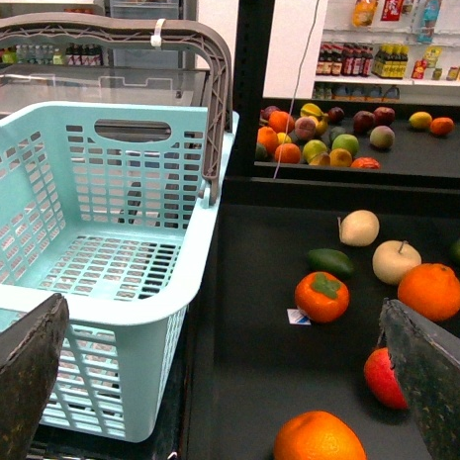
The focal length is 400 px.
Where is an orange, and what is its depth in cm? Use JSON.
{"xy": [313, 435], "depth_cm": 40.1}
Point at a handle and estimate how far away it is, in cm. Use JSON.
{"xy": [60, 29], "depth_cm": 27.4}
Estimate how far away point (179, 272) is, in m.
0.221
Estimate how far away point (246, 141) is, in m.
0.960
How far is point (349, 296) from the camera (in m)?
0.713
